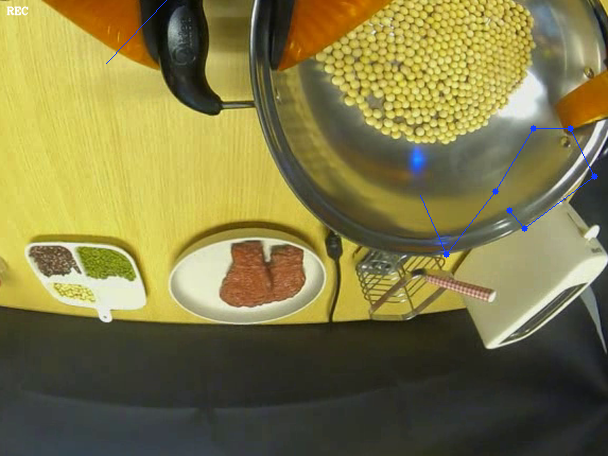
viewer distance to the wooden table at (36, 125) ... 23.1 cm
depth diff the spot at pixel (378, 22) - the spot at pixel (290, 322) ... -41.7 cm
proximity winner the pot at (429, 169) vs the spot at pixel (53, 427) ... The pot at (429, 169)
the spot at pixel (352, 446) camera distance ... 43.0 cm
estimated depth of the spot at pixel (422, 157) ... 23.5 cm
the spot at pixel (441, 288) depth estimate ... 39.2 cm
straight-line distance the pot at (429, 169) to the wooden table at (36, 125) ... 34.3 cm
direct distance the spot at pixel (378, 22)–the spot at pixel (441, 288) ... 33.7 cm
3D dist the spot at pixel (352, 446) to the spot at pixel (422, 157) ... 48.4 cm
